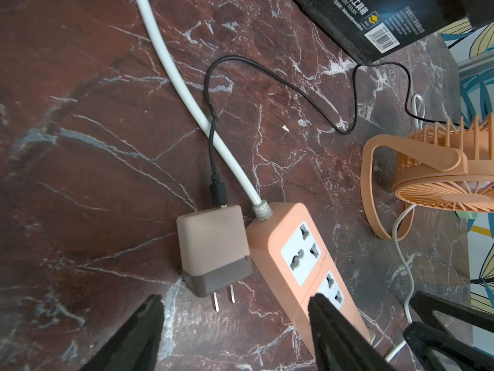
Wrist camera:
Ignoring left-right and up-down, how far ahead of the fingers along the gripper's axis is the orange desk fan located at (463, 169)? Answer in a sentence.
Along the tool axis, the orange desk fan located at (463, 169) sits beyond the tool tip by 11.6 cm.
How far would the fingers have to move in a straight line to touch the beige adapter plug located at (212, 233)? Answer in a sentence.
The distance from the fingertips to the beige adapter plug located at (212, 233) is 4.1 cm.
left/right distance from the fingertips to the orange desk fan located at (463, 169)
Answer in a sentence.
The lateral move that lines the hand up with the orange desk fan located at (463, 169) is 21.3 cm to the right.
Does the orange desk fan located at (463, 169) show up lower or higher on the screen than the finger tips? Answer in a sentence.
The orange desk fan located at (463, 169) is higher in the 2D image.
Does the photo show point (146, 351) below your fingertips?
Yes.
